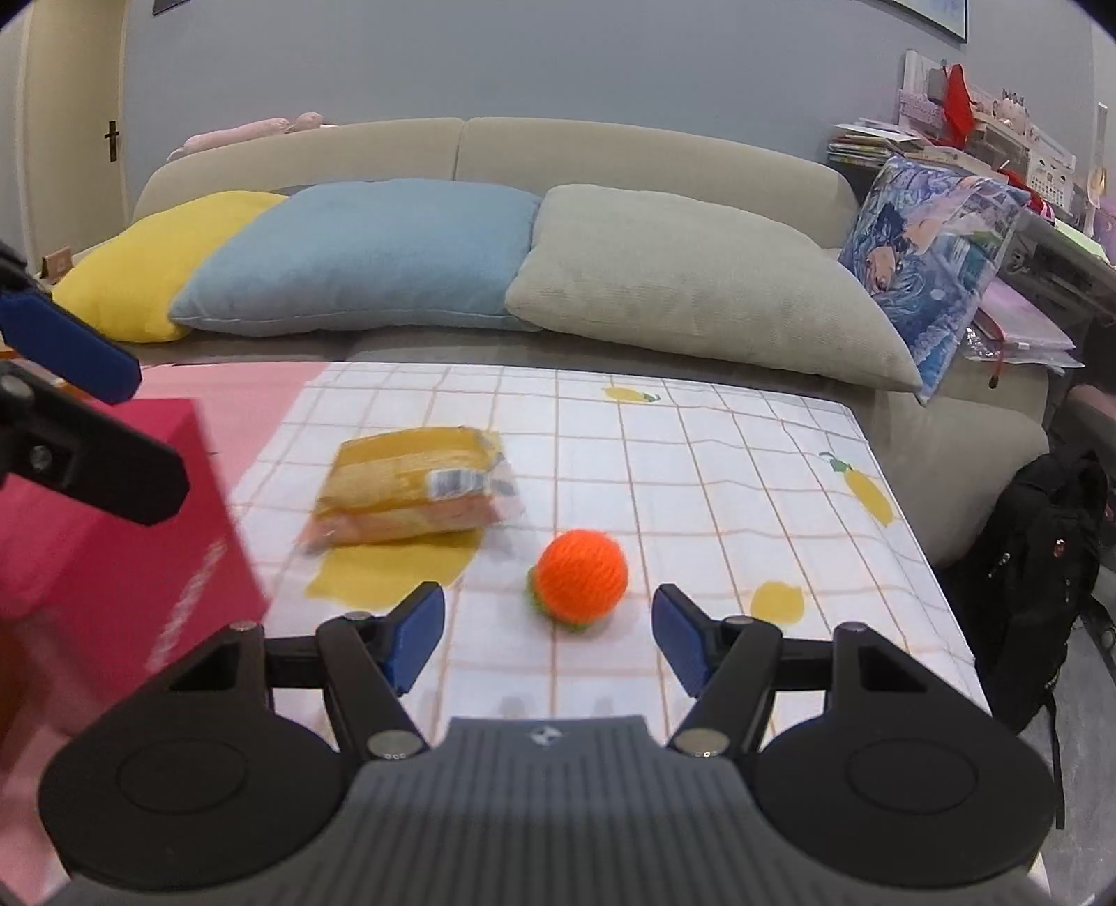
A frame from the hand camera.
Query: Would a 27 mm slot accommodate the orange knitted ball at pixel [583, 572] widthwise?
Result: no
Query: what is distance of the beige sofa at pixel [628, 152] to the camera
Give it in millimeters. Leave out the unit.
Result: 1011
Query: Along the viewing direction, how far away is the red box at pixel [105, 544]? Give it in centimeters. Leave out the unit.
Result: 11.7
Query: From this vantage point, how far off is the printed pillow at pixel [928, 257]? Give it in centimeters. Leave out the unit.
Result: 51.7
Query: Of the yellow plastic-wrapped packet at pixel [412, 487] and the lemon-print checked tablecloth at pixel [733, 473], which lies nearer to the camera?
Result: yellow plastic-wrapped packet
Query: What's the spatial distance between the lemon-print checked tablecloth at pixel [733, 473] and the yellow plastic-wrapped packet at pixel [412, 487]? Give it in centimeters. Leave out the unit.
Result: 22.2
